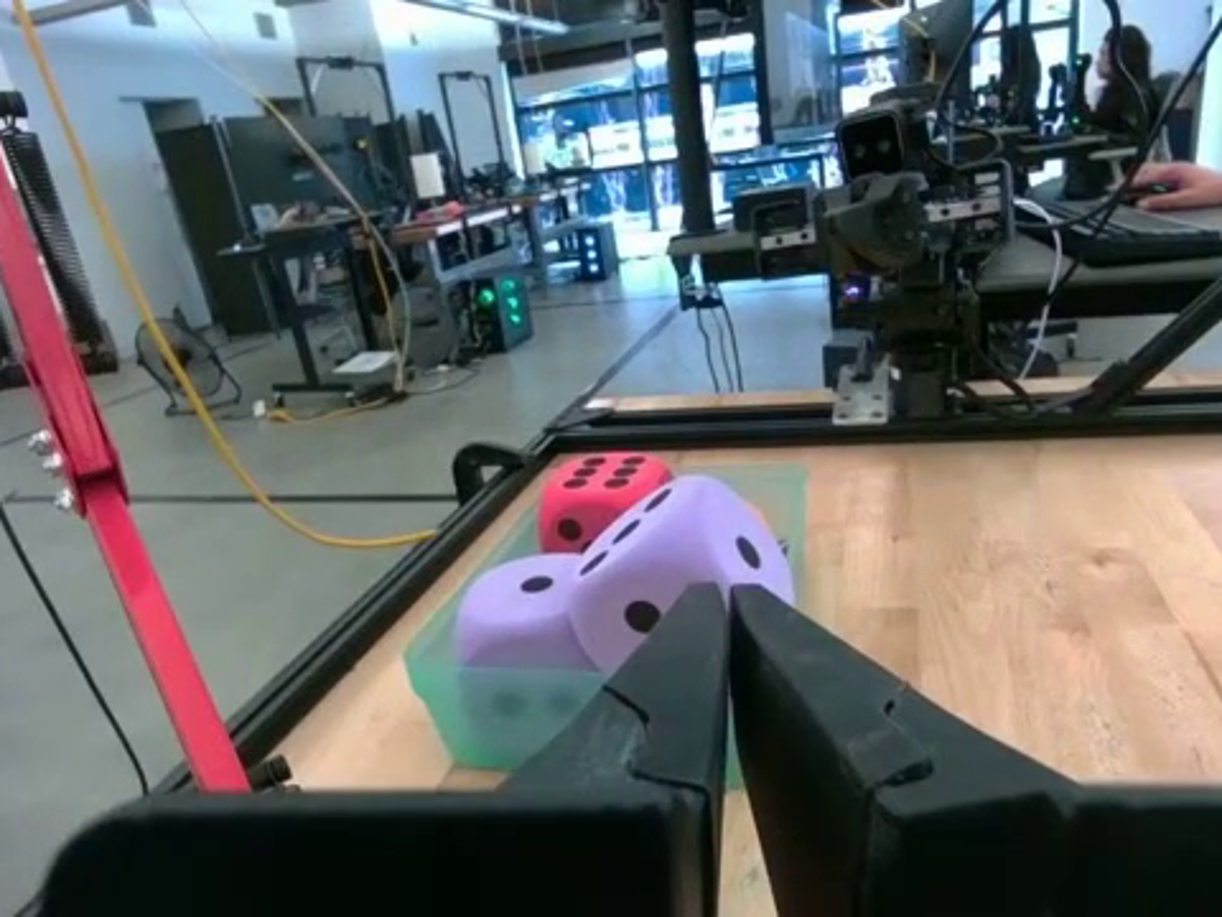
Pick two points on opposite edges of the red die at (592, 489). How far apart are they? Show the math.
Real size: about 9.1 cm
Edge pixels: (538, 533), (637, 453)
Apparent size = sqrt((637 - 538)^2 + (533 - 453)^2) = 127 px
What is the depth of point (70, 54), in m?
4.780
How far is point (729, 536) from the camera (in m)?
0.370
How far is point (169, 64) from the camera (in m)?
5.087
